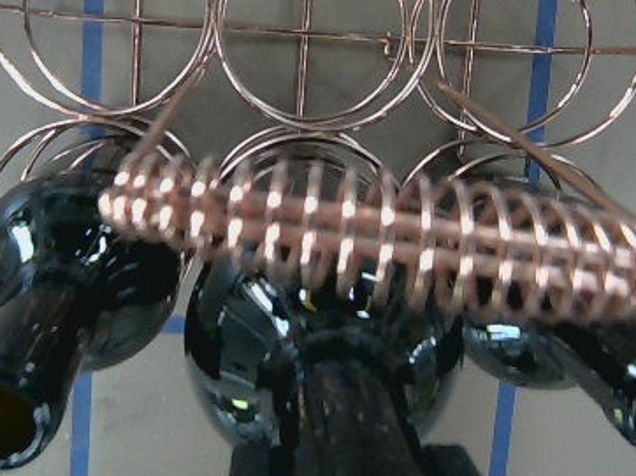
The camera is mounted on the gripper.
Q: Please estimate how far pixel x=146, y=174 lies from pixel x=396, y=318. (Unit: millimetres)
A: 86 millimetres
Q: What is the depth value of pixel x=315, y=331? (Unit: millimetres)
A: 179 millimetres
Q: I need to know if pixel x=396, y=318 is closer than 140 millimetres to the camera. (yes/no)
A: no
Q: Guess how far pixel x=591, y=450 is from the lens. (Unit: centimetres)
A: 48.4 centimetres
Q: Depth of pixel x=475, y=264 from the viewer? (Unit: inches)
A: 4.8 inches
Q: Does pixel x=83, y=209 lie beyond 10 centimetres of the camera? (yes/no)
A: yes
